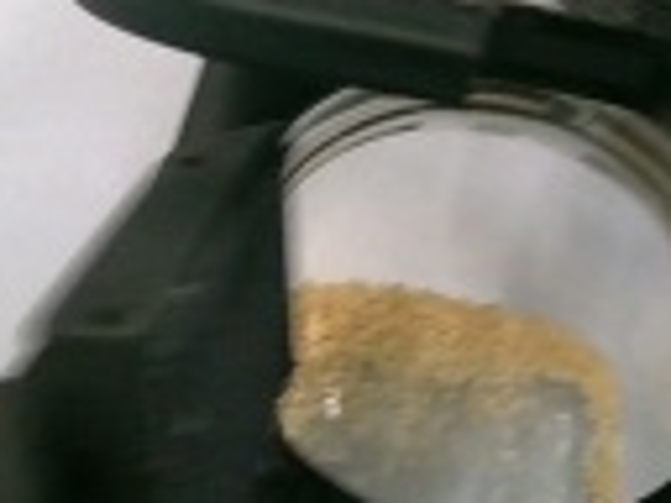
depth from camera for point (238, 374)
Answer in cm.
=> 8.8 centimetres or so.
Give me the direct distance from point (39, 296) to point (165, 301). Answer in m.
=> It's about 0.139 metres.
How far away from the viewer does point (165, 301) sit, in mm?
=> 76 millimetres, roughly.
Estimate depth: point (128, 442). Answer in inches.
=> Somewhere near 2.9 inches.
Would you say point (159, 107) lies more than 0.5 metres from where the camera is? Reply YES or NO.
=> NO
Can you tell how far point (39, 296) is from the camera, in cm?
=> 20.9 centimetres.
